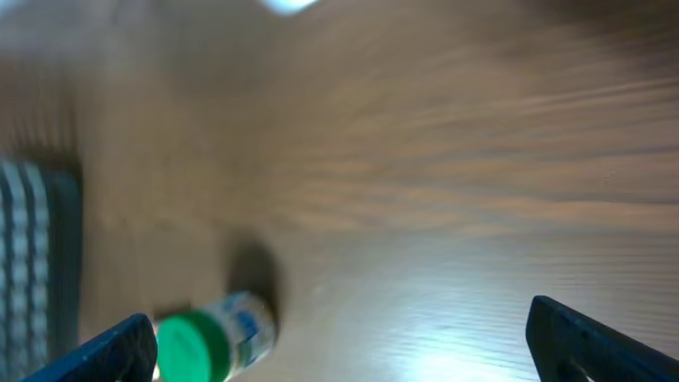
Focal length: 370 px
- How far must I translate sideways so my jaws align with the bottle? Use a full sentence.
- To be in line with the bottle, the fingertips should slide 9.2 cm left.
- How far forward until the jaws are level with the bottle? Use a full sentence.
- The fingertips would draw level with the bottle after a forward move of 14.4 cm.
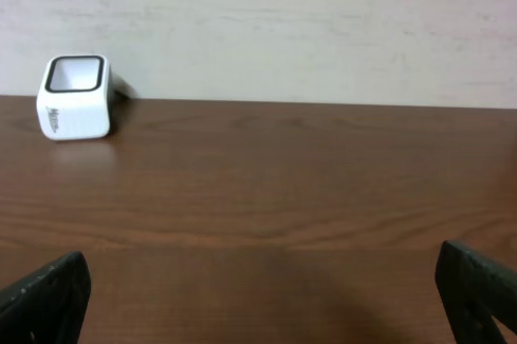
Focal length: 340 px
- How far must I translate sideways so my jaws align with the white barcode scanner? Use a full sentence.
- To be in line with the white barcode scanner, the fingertips should slide 24.2 cm left.
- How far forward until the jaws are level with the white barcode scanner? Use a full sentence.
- The fingertips would draw level with the white barcode scanner after a forward move of 36.7 cm.
